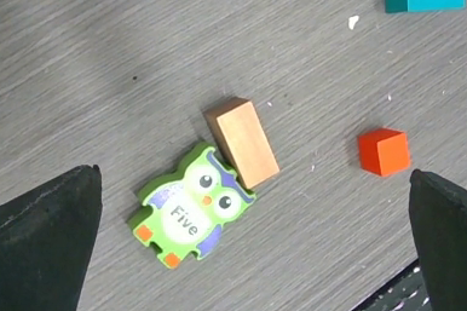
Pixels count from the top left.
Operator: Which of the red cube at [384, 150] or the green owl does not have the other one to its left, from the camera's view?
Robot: The green owl.
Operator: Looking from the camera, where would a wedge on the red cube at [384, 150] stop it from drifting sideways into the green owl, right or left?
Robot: Left.
